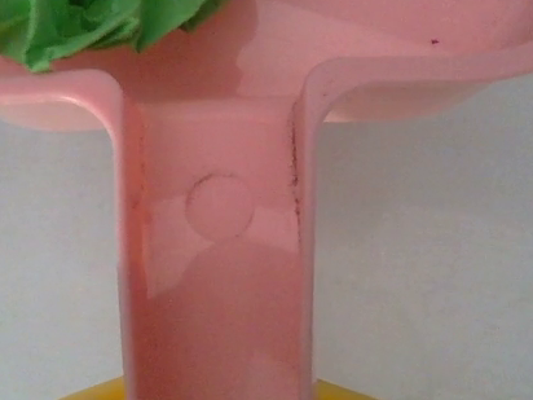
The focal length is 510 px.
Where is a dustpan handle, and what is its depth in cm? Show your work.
Pixel: (215, 176)
Opposite edges: (122, 314), (311, 314)
Apparent size = 311 - 122 = 189 px
Physical size: about 2.4 cm
Distance = focal length * physical size / apparent size = 510 * 2.4 / 189 = 6.5 cm
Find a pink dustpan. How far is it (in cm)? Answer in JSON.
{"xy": [375, 12], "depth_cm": 10.7}
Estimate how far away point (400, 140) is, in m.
0.162
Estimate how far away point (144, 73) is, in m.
0.108
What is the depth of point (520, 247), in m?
0.152
